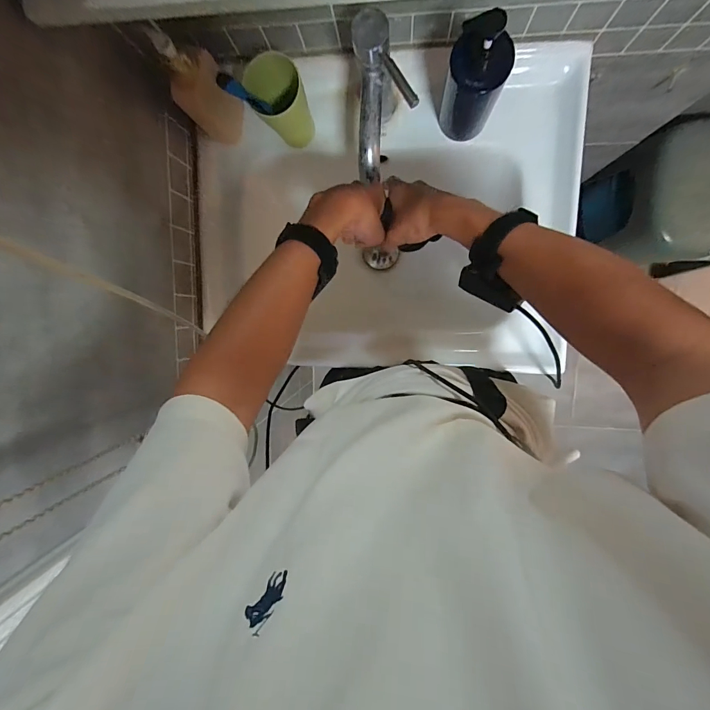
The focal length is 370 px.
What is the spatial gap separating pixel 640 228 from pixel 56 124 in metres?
1.160

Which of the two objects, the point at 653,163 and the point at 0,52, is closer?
the point at 0,52

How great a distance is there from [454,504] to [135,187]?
1.630 feet

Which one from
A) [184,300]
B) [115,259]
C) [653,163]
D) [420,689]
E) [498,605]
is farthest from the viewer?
[653,163]

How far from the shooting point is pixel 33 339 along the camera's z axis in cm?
33.1

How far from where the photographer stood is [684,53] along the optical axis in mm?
548

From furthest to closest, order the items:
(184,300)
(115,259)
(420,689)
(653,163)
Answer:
(653,163) → (184,300) → (115,259) → (420,689)

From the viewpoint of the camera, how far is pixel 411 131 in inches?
23.20

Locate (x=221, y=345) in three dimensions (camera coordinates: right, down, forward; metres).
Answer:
(-0.102, -0.007, 0.285)

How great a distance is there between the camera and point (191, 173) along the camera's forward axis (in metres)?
0.590

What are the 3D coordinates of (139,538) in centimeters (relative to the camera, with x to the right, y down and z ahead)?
(-11.8, 10.1, 20.4)

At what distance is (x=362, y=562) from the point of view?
0.209 metres

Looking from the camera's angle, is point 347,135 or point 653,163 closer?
point 347,135

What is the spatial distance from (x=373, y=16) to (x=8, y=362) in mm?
498

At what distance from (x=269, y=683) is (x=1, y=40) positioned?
49.8cm

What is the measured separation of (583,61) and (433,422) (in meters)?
0.571

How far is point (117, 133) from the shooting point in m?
0.425

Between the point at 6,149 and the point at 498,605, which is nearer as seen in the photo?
the point at 498,605

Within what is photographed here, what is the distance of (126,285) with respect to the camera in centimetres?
44.1

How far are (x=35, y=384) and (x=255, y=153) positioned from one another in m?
0.458

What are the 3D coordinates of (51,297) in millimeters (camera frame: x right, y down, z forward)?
(-284, -54, 348)

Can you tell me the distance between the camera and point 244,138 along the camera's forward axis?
589 mm

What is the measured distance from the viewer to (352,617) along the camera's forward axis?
0.183 m
